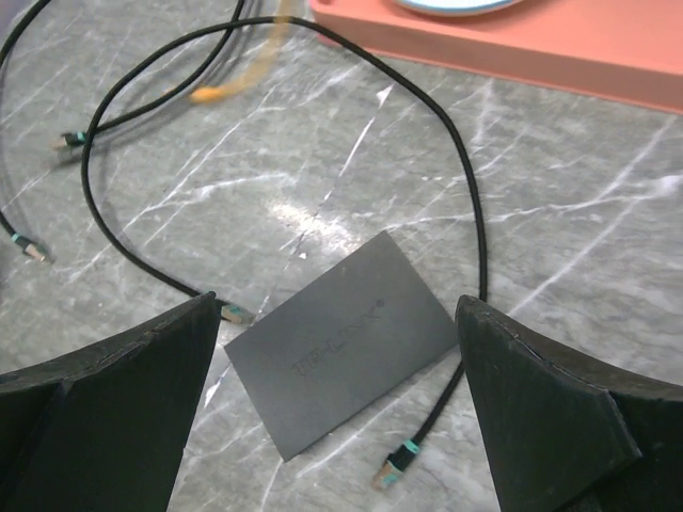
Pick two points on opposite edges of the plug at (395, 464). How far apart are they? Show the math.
Physical size ≈ 4.4 cm
Endpoints: (378, 489), (412, 441)
Size in the image = √((412 − 378)² + (489 − 441)²) = 59 px
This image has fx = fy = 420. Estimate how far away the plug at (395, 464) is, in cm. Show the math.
Depth = focal length × physical size / size in the image = 420 × 4.4 / 59 = 31.3 cm
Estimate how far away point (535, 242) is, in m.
0.318
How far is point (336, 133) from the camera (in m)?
0.380
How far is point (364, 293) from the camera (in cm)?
31.6
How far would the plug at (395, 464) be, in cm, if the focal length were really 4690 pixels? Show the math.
Depth = focal length × physical size / size in the image = 4690 × 4.4 / 59 = 349.8 cm
